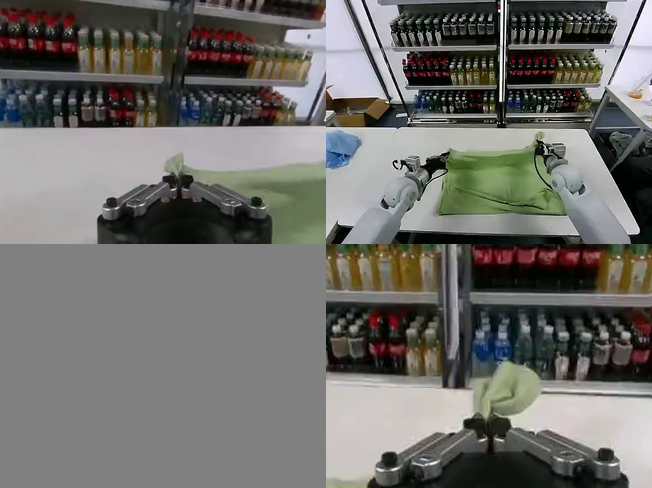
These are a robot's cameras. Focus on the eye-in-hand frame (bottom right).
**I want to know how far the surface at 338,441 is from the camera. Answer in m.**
The surface at 338,441 lies at roughly 0.37m from the camera.

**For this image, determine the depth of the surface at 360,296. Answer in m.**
From where the picture was taken, the surface at 360,296 is about 1.12m away.

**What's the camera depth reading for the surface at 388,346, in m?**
From where the picture was taken, the surface at 388,346 is about 1.23m away.

